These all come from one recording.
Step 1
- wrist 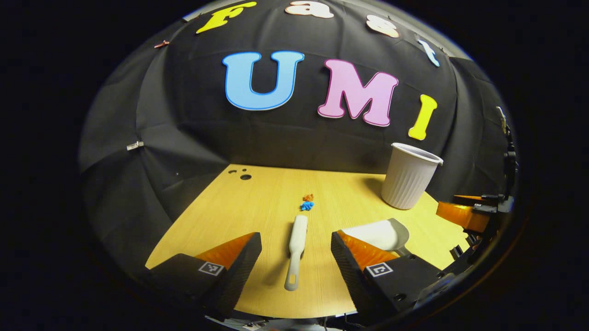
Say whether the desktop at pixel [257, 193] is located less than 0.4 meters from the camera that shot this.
No
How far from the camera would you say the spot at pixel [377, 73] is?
0.418 meters
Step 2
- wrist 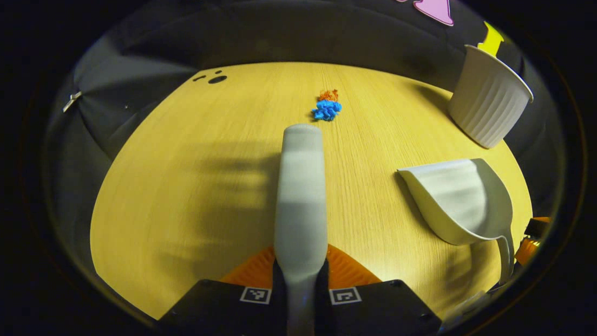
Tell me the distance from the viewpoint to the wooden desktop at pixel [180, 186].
0.184 meters
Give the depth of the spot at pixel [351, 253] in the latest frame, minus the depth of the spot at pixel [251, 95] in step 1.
-0.351 meters
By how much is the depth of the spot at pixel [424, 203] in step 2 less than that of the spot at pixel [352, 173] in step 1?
0.575 meters
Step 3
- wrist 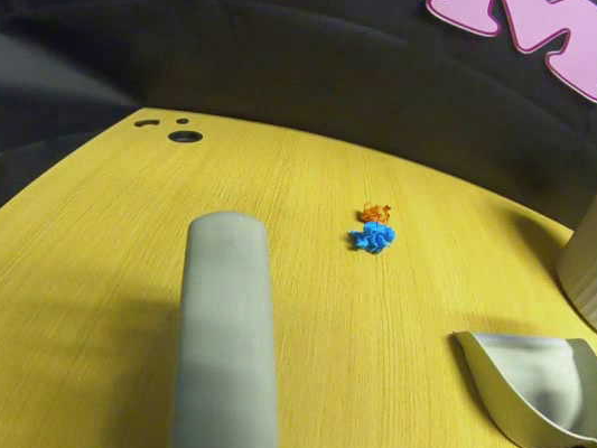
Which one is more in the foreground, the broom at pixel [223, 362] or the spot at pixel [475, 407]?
The broom at pixel [223, 362]
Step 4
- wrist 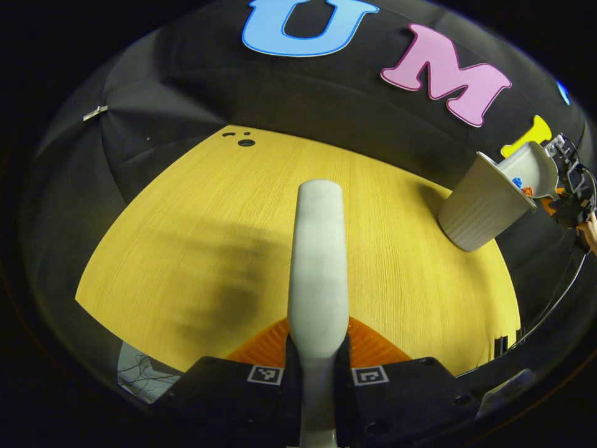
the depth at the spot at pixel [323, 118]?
0.549 meters
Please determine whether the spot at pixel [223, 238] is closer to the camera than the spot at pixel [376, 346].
No
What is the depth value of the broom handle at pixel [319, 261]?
0.119 meters
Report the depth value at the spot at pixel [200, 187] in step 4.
0.413 meters
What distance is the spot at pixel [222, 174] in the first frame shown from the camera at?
0.631 meters
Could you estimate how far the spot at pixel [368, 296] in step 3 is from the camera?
0.326 meters
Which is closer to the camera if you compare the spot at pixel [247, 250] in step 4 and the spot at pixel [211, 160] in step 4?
The spot at pixel [247, 250] in step 4
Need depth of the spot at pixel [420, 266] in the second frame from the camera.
0.123 meters
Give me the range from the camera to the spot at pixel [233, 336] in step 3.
0.122 meters
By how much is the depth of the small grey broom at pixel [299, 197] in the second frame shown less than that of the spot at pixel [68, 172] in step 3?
0.277 meters
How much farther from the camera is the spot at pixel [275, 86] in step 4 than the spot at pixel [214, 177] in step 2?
0.279 meters
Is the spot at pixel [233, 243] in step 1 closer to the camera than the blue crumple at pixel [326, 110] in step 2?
Yes
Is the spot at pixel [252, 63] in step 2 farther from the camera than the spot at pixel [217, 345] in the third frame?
Yes
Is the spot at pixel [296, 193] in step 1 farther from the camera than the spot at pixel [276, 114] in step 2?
Yes
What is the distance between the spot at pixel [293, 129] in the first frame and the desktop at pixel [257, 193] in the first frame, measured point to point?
0.324 meters
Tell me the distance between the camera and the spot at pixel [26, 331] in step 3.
0.199 meters
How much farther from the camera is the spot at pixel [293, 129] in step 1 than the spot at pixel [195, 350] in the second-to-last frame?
0.483 meters
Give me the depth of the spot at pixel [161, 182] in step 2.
0.185 meters
